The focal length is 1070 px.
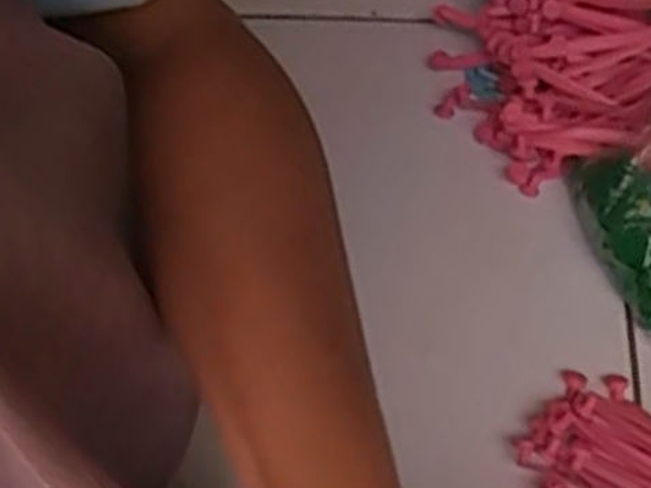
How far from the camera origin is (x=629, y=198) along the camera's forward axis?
612 mm

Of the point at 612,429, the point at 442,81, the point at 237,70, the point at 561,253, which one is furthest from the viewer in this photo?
the point at 442,81

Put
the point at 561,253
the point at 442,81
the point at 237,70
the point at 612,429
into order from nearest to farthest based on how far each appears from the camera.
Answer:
the point at 237,70 → the point at 612,429 → the point at 561,253 → the point at 442,81

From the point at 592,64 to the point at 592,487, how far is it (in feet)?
0.90

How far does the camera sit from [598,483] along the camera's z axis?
0.55 m

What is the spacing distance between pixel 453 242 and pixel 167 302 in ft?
1.31

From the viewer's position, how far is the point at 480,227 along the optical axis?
0.68m

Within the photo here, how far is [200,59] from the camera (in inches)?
12.00

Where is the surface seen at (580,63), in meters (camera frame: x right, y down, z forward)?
(0.163, -0.116, 0.675)

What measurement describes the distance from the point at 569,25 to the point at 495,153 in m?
0.09

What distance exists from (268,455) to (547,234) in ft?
1.46

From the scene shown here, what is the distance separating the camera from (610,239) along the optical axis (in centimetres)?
61.5

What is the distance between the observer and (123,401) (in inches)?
11.39

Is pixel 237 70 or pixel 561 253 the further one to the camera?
pixel 561 253

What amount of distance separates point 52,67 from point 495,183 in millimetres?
468

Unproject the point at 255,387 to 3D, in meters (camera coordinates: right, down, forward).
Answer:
(-0.016, 0.034, 0.255)

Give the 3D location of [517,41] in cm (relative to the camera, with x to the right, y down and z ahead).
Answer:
(12.5, -13.2, 69.3)

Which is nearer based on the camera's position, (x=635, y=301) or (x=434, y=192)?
(x=635, y=301)

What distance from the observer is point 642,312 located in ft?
2.00

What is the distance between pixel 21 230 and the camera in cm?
23.0

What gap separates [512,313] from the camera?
0.64 meters

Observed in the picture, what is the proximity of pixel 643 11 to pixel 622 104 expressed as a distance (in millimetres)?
61

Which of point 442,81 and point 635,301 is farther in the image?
point 442,81
